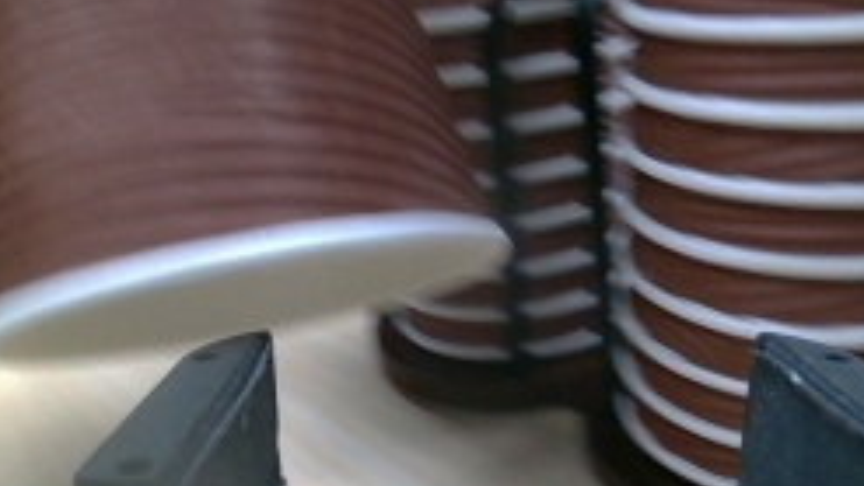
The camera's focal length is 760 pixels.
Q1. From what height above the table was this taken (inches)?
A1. 5.5 inches

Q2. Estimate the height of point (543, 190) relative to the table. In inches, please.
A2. 2.7 inches

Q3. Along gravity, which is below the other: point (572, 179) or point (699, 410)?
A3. Point (699, 410)

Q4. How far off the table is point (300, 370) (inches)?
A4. 0.0 inches

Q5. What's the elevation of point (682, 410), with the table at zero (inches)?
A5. 1.3 inches

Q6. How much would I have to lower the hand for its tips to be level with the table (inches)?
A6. 3.1 inches

